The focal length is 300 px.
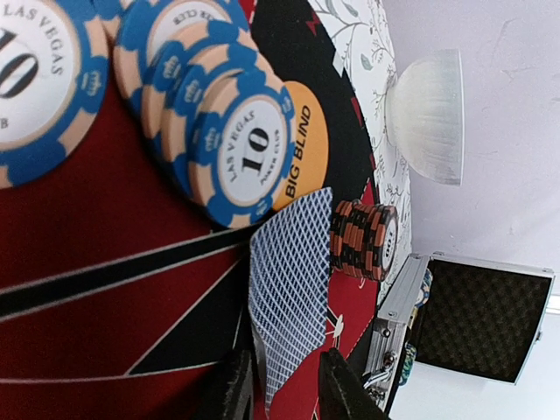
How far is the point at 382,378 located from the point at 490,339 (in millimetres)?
271

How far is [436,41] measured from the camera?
0.876 feet

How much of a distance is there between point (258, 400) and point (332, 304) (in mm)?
73

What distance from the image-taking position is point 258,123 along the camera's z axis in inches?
2.74

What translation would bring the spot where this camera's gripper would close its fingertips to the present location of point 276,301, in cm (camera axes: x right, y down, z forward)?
(-0.3, -2.0, 0.6)

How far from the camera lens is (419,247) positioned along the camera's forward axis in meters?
0.53

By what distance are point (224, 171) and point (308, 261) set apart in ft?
0.20

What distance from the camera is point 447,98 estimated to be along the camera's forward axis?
171 mm

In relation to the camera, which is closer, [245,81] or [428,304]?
[245,81]

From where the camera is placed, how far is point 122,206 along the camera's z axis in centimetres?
5.5

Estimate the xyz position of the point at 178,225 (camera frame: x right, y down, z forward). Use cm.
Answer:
(-2.4, 0.4, 6.8)

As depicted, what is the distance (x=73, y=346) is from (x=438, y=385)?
61.1 cm

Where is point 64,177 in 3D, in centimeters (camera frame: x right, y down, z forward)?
(-3.9, -0.6, 4.4)

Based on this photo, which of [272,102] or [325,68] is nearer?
[272,102]

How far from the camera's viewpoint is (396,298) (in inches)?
11.53

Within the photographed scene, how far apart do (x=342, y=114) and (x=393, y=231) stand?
2.59 inches

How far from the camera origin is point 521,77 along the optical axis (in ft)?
0.79

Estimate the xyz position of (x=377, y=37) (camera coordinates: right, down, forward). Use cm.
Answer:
(7.6, -13.6, 20.2)

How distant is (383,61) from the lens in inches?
8.58

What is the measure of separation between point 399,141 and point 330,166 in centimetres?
12.0

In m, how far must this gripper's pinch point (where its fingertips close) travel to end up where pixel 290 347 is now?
0.02

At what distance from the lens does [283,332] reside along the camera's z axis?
0.11 m

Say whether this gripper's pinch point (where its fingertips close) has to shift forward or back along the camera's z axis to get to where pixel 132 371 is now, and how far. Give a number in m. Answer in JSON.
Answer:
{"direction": "back", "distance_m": 0.035}

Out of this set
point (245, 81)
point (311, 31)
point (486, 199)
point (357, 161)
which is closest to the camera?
point (245, 81)

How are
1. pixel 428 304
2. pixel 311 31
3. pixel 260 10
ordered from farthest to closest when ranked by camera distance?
pixel 428 304, pixel 311 31, pixel 260 10

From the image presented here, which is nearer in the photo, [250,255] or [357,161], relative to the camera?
[250,255]

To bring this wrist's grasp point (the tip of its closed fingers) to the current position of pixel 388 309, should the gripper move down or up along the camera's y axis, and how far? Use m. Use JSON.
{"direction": "down", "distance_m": 0.048}
